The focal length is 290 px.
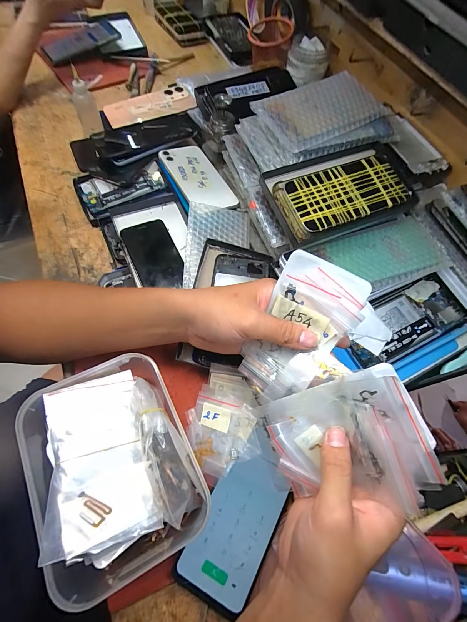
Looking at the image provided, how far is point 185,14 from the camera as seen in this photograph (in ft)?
2.16

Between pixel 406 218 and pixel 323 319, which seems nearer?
pixel 323 319

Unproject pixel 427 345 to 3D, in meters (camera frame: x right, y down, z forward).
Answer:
(0.233, 0.042, 0.344)

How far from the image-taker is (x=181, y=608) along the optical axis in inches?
10.31

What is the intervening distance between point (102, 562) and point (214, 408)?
0.15 metres

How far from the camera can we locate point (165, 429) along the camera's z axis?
26.5 cm

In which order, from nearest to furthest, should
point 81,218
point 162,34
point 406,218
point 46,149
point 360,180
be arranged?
point 360,180, point 406,218, point 81,218, point 46,149, point 162,34

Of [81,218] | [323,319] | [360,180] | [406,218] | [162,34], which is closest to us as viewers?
[323,319]

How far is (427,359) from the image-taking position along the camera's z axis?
0.34 metres

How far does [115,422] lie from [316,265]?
0.24m

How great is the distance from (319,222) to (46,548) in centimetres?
38.1

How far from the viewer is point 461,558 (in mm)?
267

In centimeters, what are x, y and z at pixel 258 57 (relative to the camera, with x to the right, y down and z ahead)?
(5.4, -54.0, 60.7)

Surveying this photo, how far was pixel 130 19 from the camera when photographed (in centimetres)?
65.7

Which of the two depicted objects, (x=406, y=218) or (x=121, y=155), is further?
(x=121, y=155)

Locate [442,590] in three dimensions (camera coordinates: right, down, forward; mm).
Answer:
(176, 236, 241)

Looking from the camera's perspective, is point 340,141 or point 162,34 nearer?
point 340,141

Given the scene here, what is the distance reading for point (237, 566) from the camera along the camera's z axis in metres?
0.26

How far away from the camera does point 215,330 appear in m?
0.25

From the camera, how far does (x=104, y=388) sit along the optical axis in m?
0.28

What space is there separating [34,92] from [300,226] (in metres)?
0.60

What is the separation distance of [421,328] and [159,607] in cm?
39.5

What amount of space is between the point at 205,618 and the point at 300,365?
0.24m
